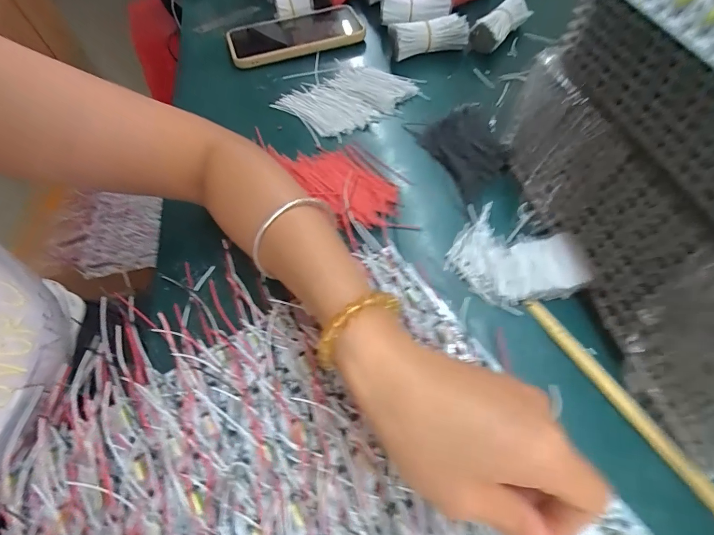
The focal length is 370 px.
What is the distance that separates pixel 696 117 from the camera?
0.21 metres

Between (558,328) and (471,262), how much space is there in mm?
75

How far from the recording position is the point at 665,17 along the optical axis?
0.21 meters

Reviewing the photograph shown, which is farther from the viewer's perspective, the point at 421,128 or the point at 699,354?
the point at 421,128

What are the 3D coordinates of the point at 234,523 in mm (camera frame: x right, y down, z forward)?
(-67, 141, 203)

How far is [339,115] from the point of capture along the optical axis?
15.54 inches

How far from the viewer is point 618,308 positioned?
26.2 cm

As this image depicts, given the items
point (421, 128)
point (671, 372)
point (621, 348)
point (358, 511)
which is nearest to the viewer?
point (358, 511)

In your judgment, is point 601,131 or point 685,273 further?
point 601,131

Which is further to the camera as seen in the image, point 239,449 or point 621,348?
point 621,348

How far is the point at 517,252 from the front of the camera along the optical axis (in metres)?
0.29

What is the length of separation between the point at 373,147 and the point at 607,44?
19.7 cm

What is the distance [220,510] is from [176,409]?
0.214 ft

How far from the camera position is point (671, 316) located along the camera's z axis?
228 millimetres

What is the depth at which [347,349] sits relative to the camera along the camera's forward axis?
0.585ft

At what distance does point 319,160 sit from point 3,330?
0.26 metres

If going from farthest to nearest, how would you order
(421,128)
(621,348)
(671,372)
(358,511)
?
(421,128)
(621,348)
(671,372)
(358,511)

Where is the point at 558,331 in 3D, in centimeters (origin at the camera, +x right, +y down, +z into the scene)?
(14.0, 4.5, 25.7)

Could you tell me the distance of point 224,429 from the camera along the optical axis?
22.7 cm

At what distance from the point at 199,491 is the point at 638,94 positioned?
0.37 m

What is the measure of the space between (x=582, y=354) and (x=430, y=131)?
0.24 meters

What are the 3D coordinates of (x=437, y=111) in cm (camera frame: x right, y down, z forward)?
(8.5, -16.4, 39.1)

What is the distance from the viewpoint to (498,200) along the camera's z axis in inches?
12.50
